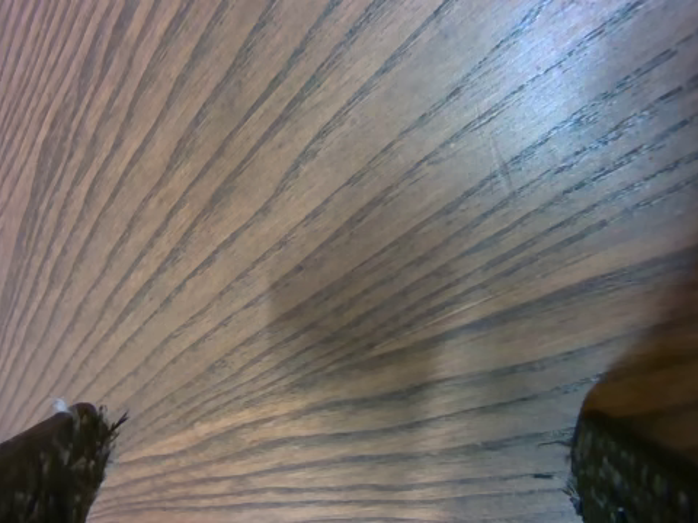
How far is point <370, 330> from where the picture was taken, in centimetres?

Approx. 11.8 centimeters

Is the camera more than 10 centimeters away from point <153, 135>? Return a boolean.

True

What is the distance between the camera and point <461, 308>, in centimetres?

Approx. 10.3 centimeters

